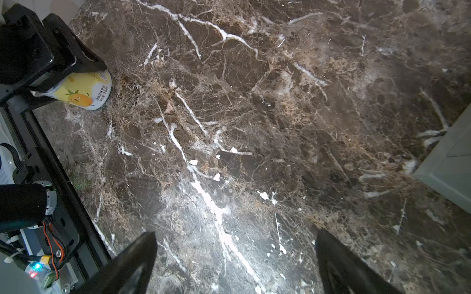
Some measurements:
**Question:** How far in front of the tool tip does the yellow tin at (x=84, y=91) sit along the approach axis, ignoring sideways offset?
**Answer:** 202 mm

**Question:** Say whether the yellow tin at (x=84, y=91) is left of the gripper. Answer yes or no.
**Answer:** yes

